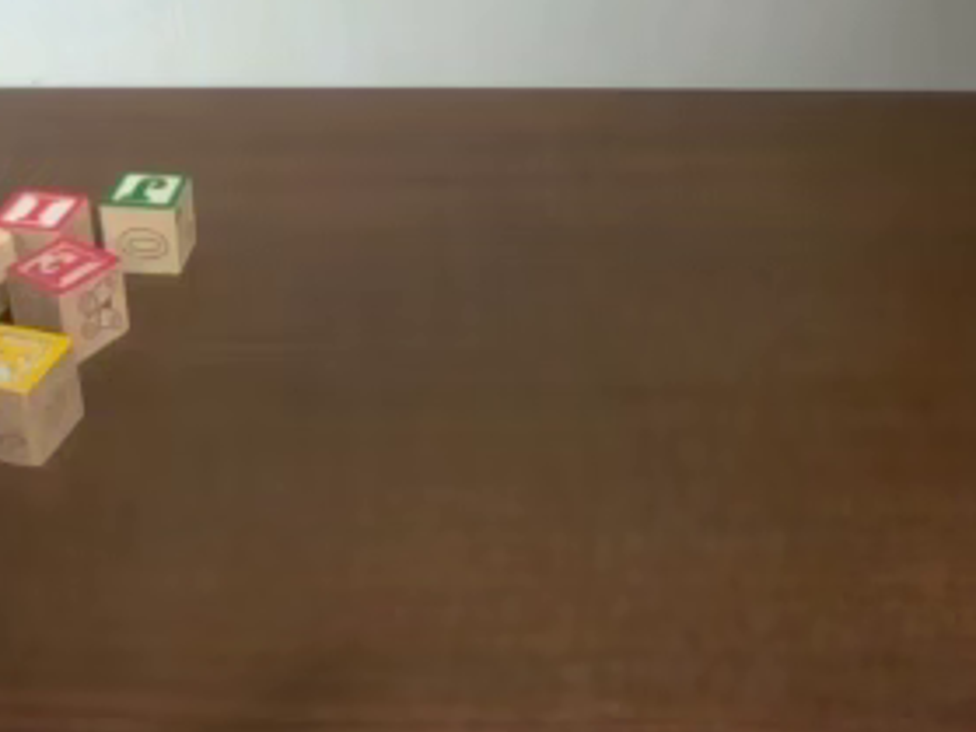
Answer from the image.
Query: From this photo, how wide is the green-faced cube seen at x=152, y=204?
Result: 3.5 centimeters wide.
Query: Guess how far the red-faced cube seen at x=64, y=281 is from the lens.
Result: About 39.5 centimeters from the camera.
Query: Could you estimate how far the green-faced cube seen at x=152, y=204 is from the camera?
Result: It's about 44.6 centimeters away.
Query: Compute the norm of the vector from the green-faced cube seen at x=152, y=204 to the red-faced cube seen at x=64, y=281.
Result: Close to 6.2 centimeters.
